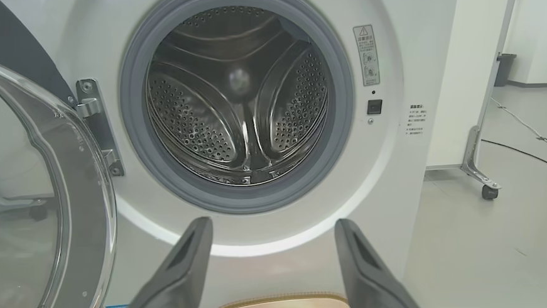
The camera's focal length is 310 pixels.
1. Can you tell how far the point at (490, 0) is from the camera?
93.3 centimeters
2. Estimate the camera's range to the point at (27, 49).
29.7 centimeters
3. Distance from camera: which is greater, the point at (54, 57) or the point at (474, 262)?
The point at (474, 262)
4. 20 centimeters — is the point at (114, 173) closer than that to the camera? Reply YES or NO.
NO
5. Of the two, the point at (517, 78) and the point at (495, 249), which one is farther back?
The point at (517, 78)
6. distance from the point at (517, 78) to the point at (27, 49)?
364.0 centimeters
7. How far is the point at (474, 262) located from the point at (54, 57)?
96.1 centimeters
